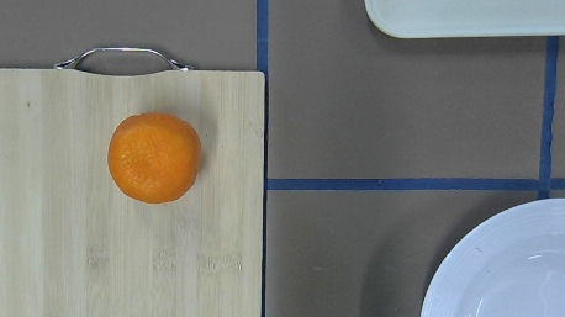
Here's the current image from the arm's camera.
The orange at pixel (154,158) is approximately 2.7 in in width.
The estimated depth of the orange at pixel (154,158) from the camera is 16.3 in.
